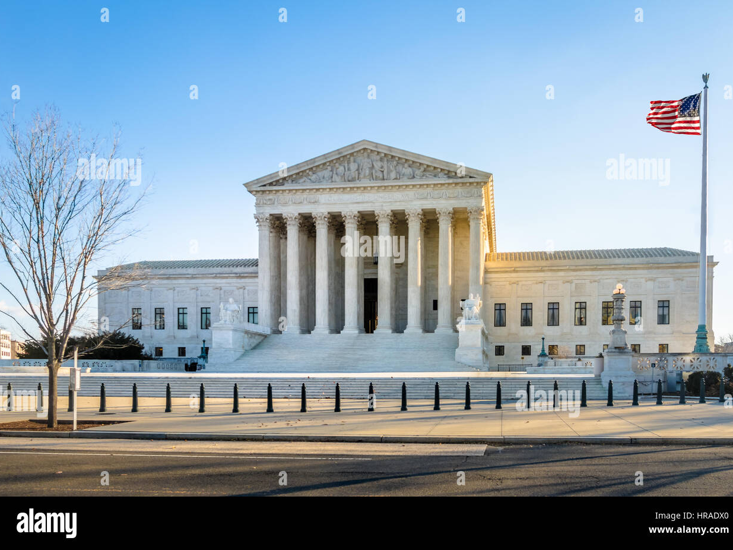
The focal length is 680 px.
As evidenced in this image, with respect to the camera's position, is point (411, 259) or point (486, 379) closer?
point (486, 379)

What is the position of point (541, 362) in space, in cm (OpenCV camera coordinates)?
(1085, 539, 4212)

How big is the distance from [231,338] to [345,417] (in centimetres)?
2704

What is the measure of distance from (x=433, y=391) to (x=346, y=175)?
93.4 ft

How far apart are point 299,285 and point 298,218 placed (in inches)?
215

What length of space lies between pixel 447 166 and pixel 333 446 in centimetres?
3994

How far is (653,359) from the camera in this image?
30.9 metres

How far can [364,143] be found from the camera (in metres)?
54.0

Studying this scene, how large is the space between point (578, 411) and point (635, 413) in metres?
1.80

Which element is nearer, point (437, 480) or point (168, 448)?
point (437, 480)

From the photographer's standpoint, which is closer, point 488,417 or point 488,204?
point 488,417

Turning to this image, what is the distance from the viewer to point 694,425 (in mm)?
18388

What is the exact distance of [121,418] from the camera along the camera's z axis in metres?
21.6

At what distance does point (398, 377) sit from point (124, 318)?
4566cm

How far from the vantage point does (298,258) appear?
55929mm

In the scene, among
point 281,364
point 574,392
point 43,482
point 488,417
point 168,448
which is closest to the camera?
point 43,482

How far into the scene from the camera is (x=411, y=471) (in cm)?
1181

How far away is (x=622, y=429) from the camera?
17628 mm

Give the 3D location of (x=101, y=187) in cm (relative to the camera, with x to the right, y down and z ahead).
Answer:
(-796, -262, 2056)

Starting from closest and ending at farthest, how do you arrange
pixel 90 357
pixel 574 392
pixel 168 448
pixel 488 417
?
pixel 168 448 < pixel 488 417 < pixel 574 392 < pixel 90 357

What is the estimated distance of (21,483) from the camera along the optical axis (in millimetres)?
10698

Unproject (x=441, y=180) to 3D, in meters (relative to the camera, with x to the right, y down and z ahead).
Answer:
(5.86, -7.42, 53.32)

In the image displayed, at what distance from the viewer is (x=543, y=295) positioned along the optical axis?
62.1 m
